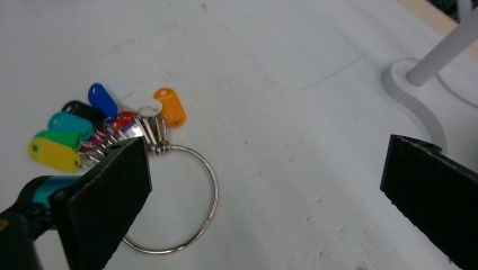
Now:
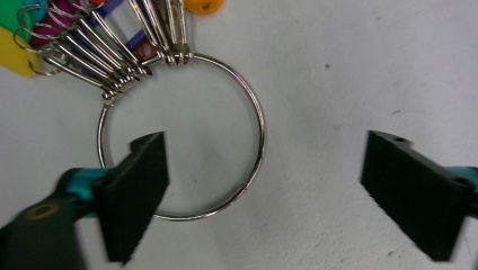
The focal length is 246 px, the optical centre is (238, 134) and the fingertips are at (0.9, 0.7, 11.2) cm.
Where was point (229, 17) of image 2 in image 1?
[189, 126]
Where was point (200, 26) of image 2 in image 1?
[173, 133]
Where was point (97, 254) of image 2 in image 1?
out of view
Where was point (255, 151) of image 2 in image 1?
[213, 195]
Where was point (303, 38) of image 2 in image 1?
[230, 131]
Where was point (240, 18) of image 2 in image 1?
[195, 126]
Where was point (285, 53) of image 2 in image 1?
[222, 139]
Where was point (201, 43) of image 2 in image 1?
[175, 140]
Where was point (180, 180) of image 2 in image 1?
[165, 224]
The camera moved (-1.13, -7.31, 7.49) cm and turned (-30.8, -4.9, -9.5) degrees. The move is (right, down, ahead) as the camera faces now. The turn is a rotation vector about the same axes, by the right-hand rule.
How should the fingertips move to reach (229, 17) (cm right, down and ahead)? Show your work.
In image 1: (189, 126)
Lens distortion: small
Without the rotation = (189, 126) rotated by (30.8, 4.9, 9.5) degrees = (219, -30)
Shift in y = -30 - 17 = -47 px
Pixels from centre = -30 - 134 = -164 px
Depth = (focal length * move down - pixels from centre * move ahead) / shift = (246 * (-7.31) - (-164) * 7.49) / (-47) = (-1798.26 - (-1228.36)) / (-47) = -569.9 / (-47) = 12.1 cm
Right of the camera = (x - centre x) * depth / focal length = (229 - 238) * 12.1 / 246 = -0.4 cm
Down from the camera = (y - centre y) * depth / focal length = (17 - 134) * 12.1 / 246 = -5.8 cm
From the fingertips = (right, down, depth) - fingertips = (-0.4, -5.8, 12.1) - (0.9, 0.7, 11.2) = (-1.3, -6.5, 0.9) cm
Would closing now pinch that exact spot? no
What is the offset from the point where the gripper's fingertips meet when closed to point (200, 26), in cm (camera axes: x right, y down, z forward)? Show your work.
In image 1: (173, 133)
Lens distortion: small
Without the rotation = (173, 133) rotated by (30.8, 4.9, 9.5) degrees = (200, -24)
Shift in y = -24 - 26 = -50 px
Pixels from centre = -24 - 134 = -158 px
Depth = (focal length * move down - pixels from centre * move ahead) / shift = (246 * (-7.31) - (-158) * 7.49) / (-50) = (-1798.26 - (-1183.42)) / (-50) = -614.84 / (-50) = 12.3 cm
Right of the camera = (x - centre x) * depth / focal length = (200 - 238) * 12.3 / 246 = -1.9 cm
Down from the camera = (y - centre y) * depth / focal length = (26 - 134) * 12.3 / 246 = -5.4 cm
From the fingertips = (right, down, depth) - fingertips = (-1.9, -5.4, 12.3) - (0.9, 0.7, 11.2) = (-2.8, -6.1, 1.1) cm
Would closing now pinch that exact spot? no
